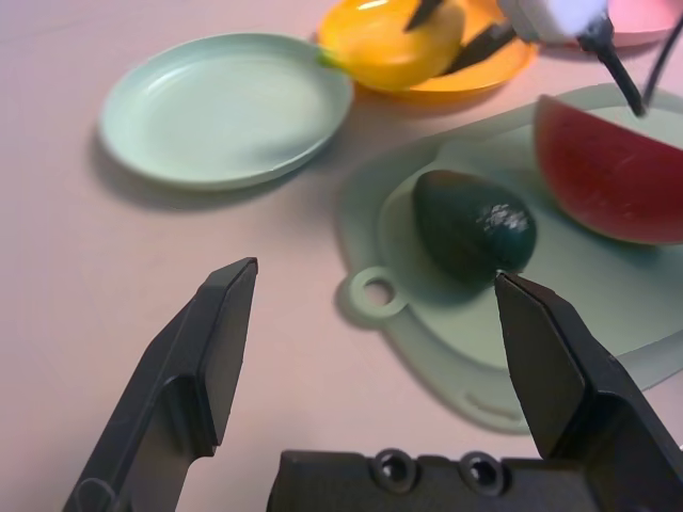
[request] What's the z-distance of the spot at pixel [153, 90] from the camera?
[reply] 381 mm
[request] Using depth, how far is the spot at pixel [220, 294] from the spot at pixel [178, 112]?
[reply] 327 mm
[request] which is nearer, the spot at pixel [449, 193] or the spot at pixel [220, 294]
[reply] The spot at pixel [220, 294]
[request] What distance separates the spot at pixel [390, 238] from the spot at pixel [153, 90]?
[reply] 263 mm
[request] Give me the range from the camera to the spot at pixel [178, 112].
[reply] 372 mm
